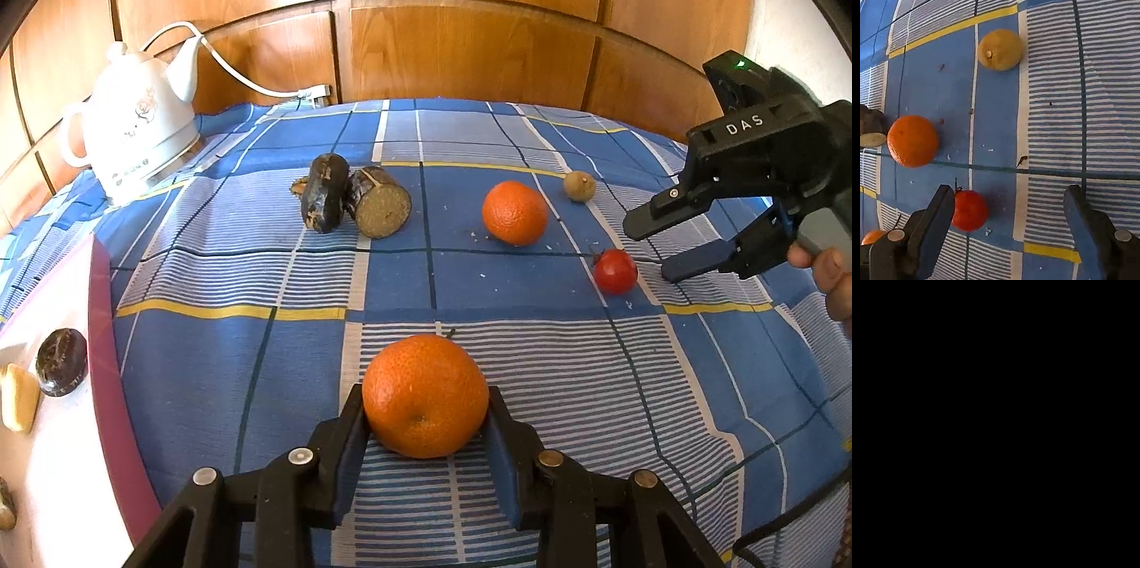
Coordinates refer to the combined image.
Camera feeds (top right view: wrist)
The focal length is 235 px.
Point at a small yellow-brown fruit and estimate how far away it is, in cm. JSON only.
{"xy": [1000, 49], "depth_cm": 12.9}
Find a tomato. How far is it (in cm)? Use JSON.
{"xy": [970, 209], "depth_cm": 13.2}
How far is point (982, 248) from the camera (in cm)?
14.4
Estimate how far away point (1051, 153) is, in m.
0.13
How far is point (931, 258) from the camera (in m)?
0.07
